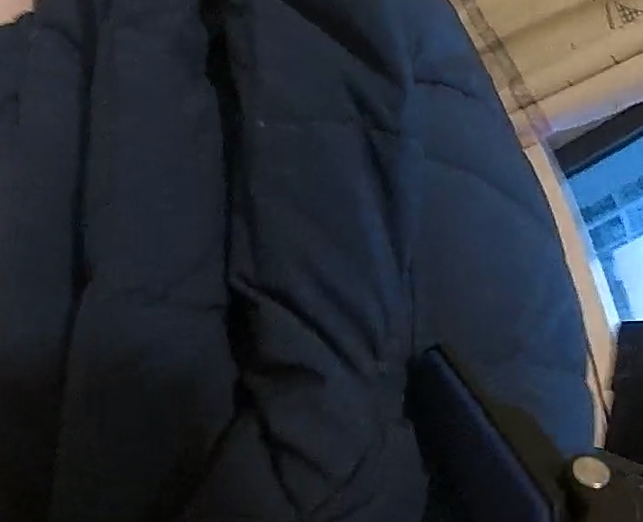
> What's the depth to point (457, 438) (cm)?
around 9.7cm
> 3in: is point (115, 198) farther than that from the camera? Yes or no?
yes
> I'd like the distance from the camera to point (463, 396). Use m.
around 0.100m
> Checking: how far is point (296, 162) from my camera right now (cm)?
around 10.6cm
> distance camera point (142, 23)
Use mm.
around 110mm
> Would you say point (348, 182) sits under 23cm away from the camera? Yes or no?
yes
